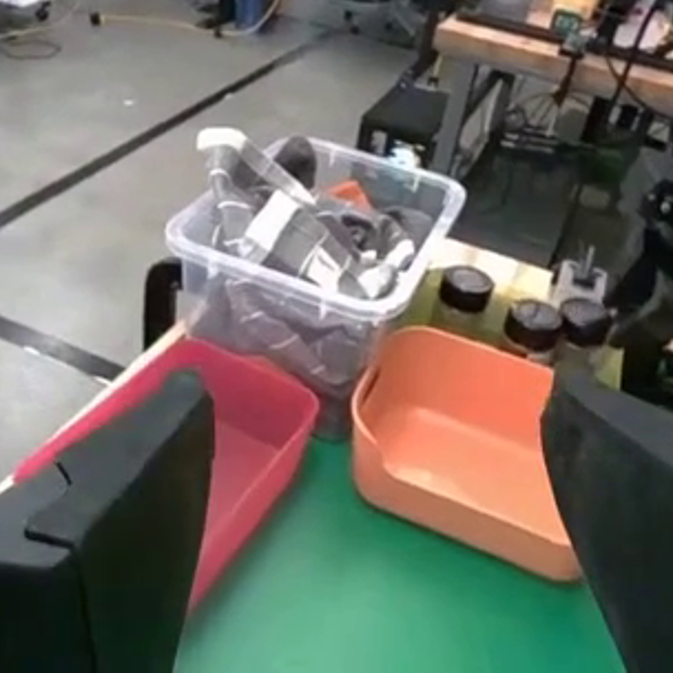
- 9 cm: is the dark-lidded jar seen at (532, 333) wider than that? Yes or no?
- no
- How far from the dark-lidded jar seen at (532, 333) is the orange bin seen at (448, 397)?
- around 8.9 cm
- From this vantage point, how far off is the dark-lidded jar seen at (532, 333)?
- around 57.4 cm
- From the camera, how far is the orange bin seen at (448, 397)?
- around 60.5 cm
